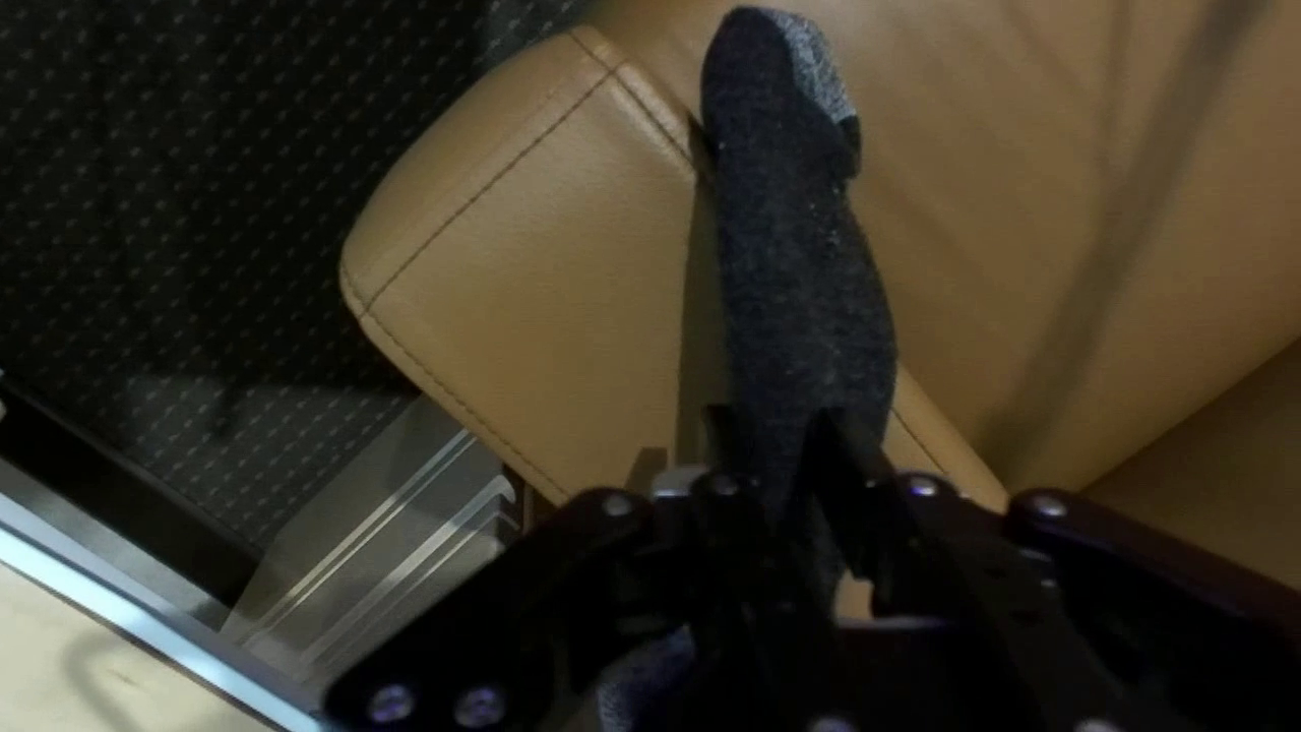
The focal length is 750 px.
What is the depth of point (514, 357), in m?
0.22
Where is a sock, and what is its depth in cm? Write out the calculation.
Location: (799, 273)
Opposite edges: (725, 314), (885, 296)
Span in the image = sqrt((885 - 725)^2 + (314 - 296)^2) = 161 px
Actual span ≈ 4.1 cm
Depth = focal length * actual span / span in the image = 750 * 4.1 / 161 = 19.1 cm
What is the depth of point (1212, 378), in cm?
51.8
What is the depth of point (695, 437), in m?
0.24
